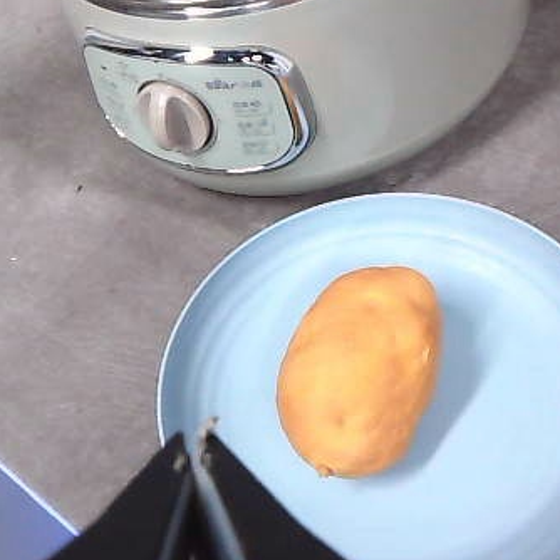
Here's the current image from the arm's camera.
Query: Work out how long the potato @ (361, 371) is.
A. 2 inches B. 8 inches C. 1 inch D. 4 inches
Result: D. 4 inches
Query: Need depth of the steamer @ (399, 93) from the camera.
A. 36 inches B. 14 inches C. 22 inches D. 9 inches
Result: B. 14 inches
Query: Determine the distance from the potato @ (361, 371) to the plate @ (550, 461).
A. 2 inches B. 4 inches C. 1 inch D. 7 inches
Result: B. 4 inches
